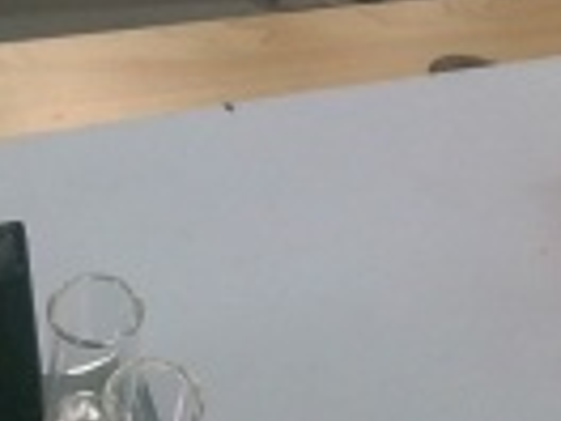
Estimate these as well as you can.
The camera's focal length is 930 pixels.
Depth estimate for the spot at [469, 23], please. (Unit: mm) about 531 mm
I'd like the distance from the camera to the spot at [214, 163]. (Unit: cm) about 36.7 cm
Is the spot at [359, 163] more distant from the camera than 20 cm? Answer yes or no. yes
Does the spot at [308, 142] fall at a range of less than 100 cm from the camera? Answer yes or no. yes
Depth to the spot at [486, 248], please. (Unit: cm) about 34.8 cm
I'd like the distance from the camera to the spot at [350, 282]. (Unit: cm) about 32.4 cm
